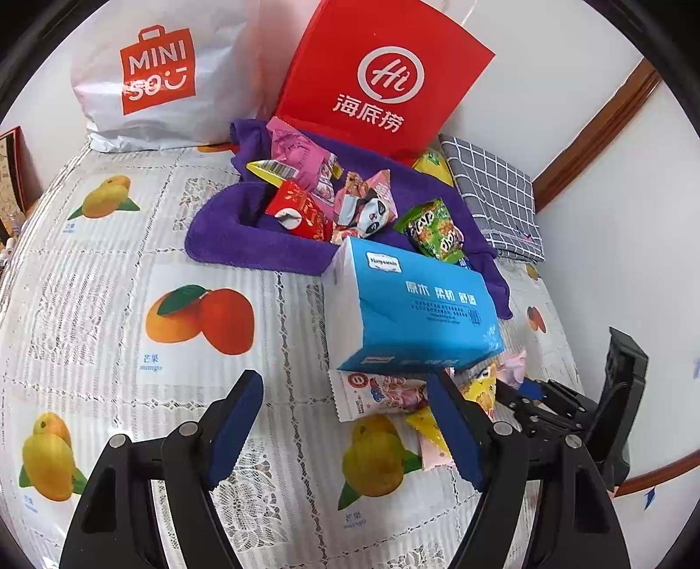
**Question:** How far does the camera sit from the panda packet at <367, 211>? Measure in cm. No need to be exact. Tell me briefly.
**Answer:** Approximately 23 cm.

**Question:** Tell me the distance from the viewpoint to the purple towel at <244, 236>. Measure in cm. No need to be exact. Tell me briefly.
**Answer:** Estimated at 18 cm.

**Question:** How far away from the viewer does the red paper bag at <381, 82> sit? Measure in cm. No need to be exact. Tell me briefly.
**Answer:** Estimated at 24 cm.

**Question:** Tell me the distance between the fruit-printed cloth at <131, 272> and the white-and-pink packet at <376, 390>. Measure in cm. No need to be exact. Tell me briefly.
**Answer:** About 21 cm apart.

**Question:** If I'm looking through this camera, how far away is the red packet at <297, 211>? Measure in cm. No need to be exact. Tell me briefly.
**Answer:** The depth is 21 cm.

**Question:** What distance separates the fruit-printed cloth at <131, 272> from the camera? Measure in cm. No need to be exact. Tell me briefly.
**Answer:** It's roughly 16 cm from the lens.

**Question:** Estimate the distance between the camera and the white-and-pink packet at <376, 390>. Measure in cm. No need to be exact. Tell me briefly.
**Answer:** It's about 18 cm away.

